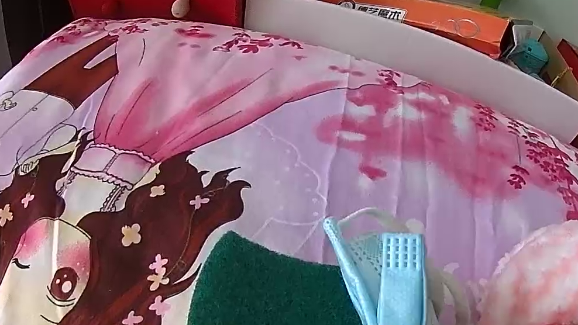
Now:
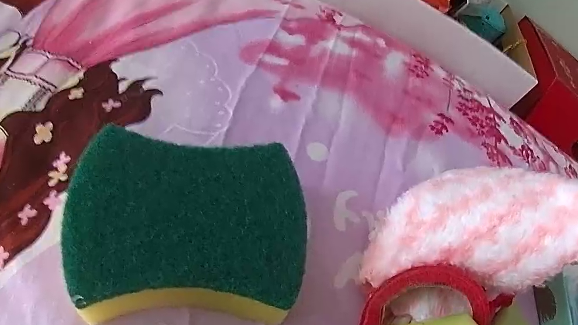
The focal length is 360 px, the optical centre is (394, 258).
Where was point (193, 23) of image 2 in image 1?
[259, 104]
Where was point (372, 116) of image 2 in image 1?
[456, 181]
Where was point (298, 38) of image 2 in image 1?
[367, 108]
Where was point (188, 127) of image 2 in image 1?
[285, 220]
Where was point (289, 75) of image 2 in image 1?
[369, 150]
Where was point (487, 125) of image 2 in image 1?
[558, 168]
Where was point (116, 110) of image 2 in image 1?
[206, 207]
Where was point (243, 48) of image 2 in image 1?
[317, 127]
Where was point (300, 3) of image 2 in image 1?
[358, 69]
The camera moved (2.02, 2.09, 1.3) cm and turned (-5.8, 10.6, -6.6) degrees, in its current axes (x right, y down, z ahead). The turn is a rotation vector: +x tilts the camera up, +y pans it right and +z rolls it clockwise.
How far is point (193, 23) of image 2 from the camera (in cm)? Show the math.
In image 1: (259, 104)
Lens distortion: too large to triangulate
Depth ≈ 18.3 cm
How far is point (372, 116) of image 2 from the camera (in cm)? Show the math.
In image 1: (456, 181)
Lens distortion: too large to triangulate
Depth ≈ 23.1 cm
